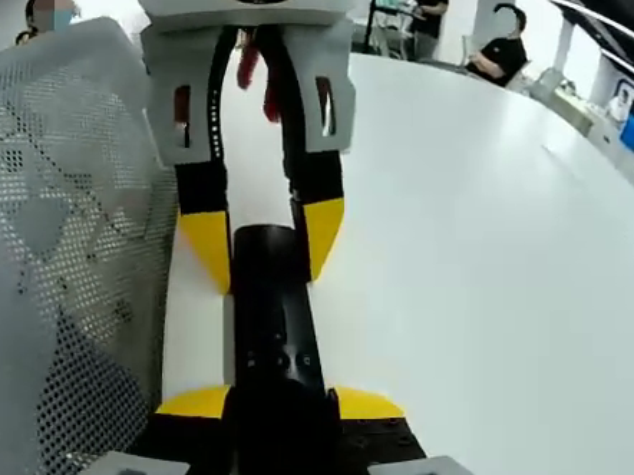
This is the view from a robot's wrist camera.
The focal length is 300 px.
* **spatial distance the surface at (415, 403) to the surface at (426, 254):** 0.10m.
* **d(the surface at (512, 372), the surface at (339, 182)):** 0.15m.
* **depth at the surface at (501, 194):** 0.27m.
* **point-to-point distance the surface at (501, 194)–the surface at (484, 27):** 4.01m.
